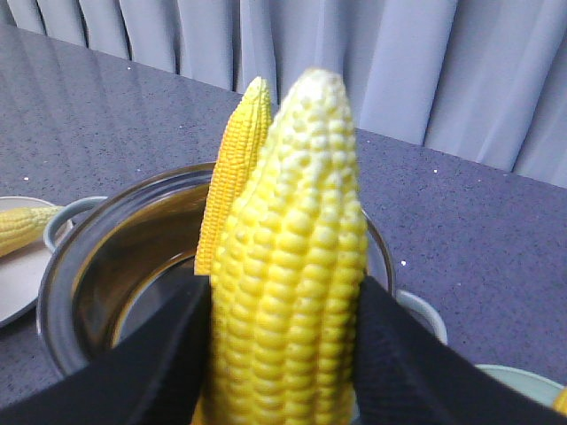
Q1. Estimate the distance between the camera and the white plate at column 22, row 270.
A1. approximately 0.457 meters

